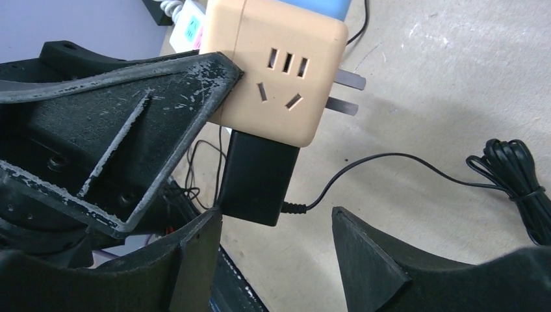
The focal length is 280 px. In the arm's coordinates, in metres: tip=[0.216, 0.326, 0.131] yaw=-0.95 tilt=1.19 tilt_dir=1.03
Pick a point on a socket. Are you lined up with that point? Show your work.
Socket: pixel (279, 72)
Spot straight below the gripper: (277, 209)
Error right in the image: about 0.034 m
Error up in the image: about 0.053 m
Image right, in the arm's axes = (cos(yaw), sin(yaw)) = (cos(-0.95), sin(-0.95)) = (0.582, -0.813)
Image up, in the arm's axes = (-sin(yaw), cos(yaw)) = (0.813, 0.582)
Move = error right * image right + error up * image up = 0.034 * (0.582, -0.813) + 0.053 * (0.813, 0.582) = (0.063, 0.003) m
Goal = tip + move = (0.216, 0.326) + (0.063, 0.003) = (0.279, 0.329) m
Length of the move = sqrt(0.063^2 + 0.003^2) = 0.063 m
Lined up (within 0.02 m)? 0.063 >= 0.02, so no
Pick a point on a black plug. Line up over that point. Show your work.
Black plug: pixel (256, 179)
Spot straight below the gripper: (277, 209)
Error right in the image: about 0.004 m
Error up in the image: about 0.014 m
Image right, in the arm's axes = (cos(yaw), sin(yaw)) = (cos(-0.95), sin(-0.95)) = (0.582, -0.813)
Image up, in the arm's axes = (-sin(yaw), cos(yaw)) = (0.813, 0.582)
Move = error right * image right + error up * image up = 0.004 * (0.582, -0.813) + 0.014 * (0.813, 0.582) = (0.014, 0.005) m
Goal = tip + move = (0.216, 0.326) + (0.014, 0.005) = (0.230, 0.331) m
Length of the move = sqrt(0.014^2 + 0.005^2) = 0.015 m
Lined up to begin with (within 0.02 m)? 0.015 < 0.02, so yes
